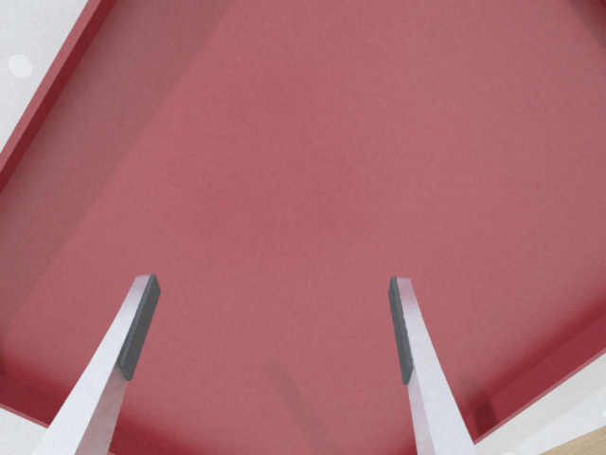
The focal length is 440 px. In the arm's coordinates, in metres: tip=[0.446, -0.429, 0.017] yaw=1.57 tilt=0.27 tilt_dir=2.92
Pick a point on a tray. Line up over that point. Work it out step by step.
Tray: pixel (308, 215)
Spot straight below the gripper: (274, 235)
Gap right in the image ≈ 0.012 m
Gap up in the image ≈ 0.008 m
Image right, in the arm's axes = (cos(yaw), sin(yaw)) = (cos(1.57), sin(1.57)) = (0.001, 1.000)
Image up, in the arm's axes = (-sin(yaw), cos(yaw)) = (-1.000, 0.001)
Move = gap right * image right + gap up * image up = 0.012 * (0.001, 1.000) + 0.008 * (-1.000, 0.001) = (-0.008, 0.012) m
Goal = tip + move = (0.446, -0.429) + (-0.008, 0.012) = (0.438, -0.417) m
Length of the move = sqrt((-0.008)^2 + 0.012^2) = 0.014 m
Lined up before moving (within 0.02 m)? 0.014 < 0.02, so yes
